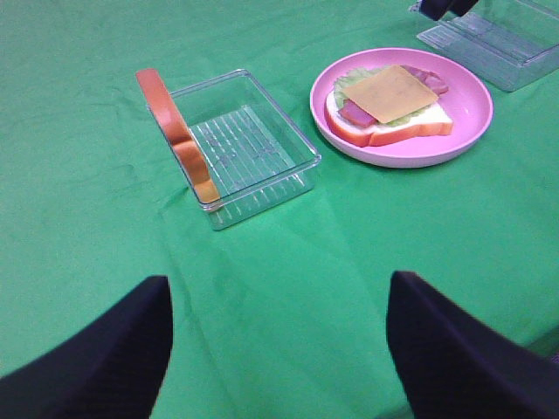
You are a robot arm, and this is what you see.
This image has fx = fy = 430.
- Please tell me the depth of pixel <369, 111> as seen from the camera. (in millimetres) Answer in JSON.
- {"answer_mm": 497}
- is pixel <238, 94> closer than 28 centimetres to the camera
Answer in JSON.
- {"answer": false}
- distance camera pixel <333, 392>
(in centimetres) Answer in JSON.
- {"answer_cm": 33.5}
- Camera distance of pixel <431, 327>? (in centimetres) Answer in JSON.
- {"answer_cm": 9.3}
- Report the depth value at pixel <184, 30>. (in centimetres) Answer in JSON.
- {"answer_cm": 72.0}
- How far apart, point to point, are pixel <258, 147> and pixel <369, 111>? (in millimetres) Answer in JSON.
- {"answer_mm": 137}
